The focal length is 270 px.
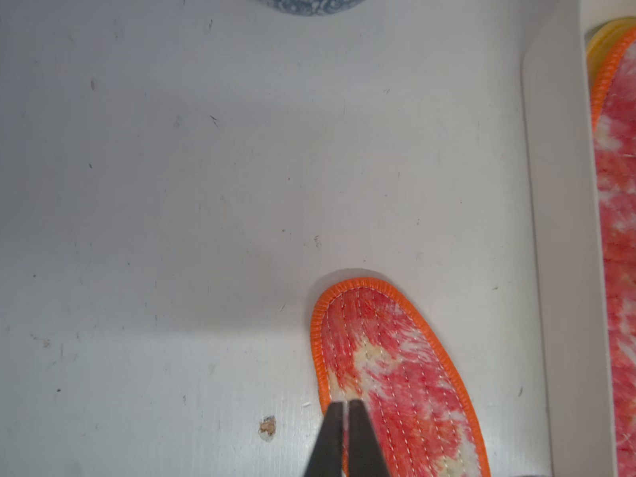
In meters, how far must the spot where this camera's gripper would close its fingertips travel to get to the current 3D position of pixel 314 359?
0.050

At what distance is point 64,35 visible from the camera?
151 mm

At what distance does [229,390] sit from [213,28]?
18.8cm

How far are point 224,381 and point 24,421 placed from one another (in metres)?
0.107

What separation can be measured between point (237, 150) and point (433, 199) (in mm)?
114

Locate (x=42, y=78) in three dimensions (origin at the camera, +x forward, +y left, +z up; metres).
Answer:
(0.150, 0.145, 0.078)

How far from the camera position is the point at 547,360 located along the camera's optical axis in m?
0.147

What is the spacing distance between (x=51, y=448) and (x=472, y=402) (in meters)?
0.237

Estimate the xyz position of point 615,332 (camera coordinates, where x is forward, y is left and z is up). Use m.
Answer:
(0.135, -0.160, -0.047)

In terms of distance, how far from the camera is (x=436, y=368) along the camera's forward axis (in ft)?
0.466

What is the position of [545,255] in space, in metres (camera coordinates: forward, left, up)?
(0.145, -0.128, -0.009)

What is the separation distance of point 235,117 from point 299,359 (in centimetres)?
13.2

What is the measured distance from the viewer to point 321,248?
0.152m

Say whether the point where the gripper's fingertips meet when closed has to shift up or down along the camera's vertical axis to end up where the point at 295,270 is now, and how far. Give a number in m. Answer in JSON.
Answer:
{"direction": "up", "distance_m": 0.037}

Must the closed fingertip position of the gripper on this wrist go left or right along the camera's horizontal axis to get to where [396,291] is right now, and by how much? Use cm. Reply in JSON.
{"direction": "right", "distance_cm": 4.0}

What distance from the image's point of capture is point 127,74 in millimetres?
151

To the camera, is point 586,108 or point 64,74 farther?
point 64,74

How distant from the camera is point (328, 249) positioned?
152 mm

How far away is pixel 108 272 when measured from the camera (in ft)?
0.486

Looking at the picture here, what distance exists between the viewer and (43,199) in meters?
0.148

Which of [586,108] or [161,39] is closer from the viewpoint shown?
[586,108]

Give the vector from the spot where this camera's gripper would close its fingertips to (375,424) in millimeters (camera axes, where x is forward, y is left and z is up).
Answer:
(47, -28, -40)

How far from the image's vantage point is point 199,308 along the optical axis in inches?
5.86

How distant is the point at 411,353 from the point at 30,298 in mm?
207
